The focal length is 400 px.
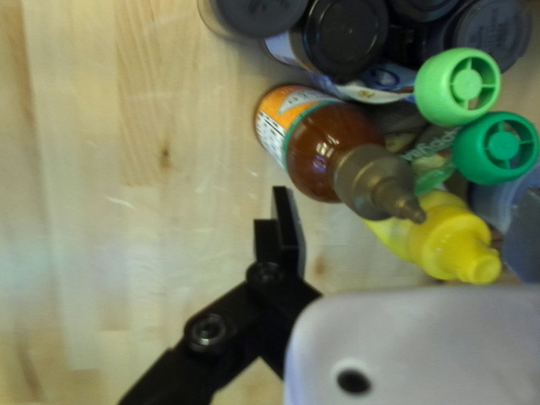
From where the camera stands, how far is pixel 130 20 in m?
0.26

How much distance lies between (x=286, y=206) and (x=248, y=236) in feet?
0.71

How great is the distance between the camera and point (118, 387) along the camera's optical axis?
378 millimetres

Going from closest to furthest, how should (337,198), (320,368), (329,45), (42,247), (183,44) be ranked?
(320,368), (329,45), (337,198), (183,44), (42,247)

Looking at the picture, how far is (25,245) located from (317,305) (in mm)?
300

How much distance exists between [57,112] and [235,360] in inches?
9.54

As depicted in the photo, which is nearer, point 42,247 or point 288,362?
point 288,362

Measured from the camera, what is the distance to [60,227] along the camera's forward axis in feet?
0.99

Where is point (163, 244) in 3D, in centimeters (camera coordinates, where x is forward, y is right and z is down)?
(32.8, -9.0, 3.5)

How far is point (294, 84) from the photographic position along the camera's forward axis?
0.30 m

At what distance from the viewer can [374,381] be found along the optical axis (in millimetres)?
66

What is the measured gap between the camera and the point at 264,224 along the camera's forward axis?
5.29 inches

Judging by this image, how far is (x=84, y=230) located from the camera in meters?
0.31

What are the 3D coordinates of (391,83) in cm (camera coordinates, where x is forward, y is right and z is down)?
(22.9, 6.8, -6.8)

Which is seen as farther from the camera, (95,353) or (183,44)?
(95,353)

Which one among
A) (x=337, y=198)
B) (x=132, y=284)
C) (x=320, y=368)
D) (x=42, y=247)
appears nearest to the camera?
(x=320, y=368)

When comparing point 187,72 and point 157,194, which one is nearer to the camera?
point 187,72

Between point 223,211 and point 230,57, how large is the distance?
0.399 ft

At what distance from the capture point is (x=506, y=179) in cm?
17.9

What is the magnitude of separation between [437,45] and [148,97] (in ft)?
0.62

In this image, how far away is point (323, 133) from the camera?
0.20 metres

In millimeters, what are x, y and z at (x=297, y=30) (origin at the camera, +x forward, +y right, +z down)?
(190, 13, -83)

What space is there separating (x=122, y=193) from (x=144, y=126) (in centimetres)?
5.6
